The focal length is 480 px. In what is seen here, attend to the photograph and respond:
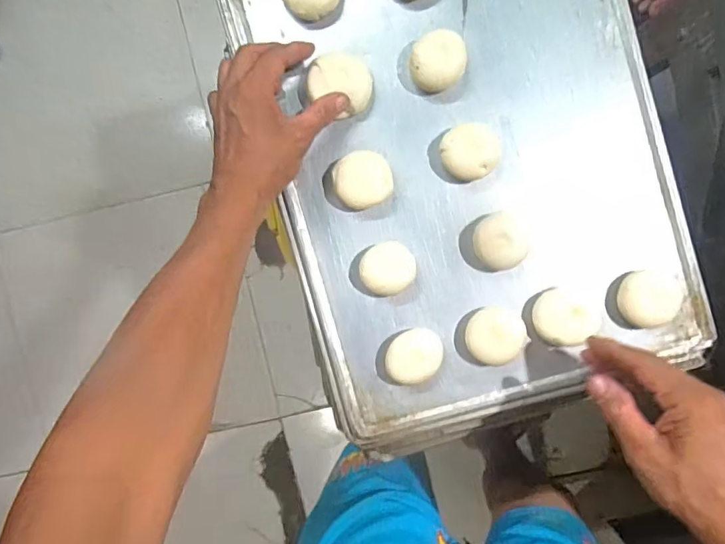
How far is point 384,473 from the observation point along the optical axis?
0.56m

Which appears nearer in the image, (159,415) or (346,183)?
(159,415)

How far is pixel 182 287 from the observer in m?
0.31

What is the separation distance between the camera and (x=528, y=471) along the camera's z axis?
892 mm

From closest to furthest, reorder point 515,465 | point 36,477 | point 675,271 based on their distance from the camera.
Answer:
point 36,477
point 675,271
point 515,465

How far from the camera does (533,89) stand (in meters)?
0.42

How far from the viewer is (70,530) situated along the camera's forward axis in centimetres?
21.7

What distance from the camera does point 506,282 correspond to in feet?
1.43

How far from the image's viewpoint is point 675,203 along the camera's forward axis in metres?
0.41

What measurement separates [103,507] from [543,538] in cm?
51.4

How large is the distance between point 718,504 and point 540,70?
0.35 meters

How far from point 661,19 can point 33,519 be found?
0.77 meters

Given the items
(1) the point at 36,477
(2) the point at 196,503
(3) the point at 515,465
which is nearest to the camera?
(1) the point at 36,477

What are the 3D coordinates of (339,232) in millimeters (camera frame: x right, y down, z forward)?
(-21, -36, 444)

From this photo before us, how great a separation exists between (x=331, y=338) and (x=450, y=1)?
31.8 cm

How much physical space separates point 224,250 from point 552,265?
0.28 metres

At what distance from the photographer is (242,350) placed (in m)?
1.15

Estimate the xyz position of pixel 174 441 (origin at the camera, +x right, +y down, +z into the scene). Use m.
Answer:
(-0.106, 0.096, 0.275)

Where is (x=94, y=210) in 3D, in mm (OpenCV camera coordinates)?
(-659, -152, 1204)

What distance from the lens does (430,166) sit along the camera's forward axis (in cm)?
43.7

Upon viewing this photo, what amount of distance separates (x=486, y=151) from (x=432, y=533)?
0.41m

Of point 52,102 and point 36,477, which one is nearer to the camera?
point 36,477

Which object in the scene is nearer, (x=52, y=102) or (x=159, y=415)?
(x=159, y=415)
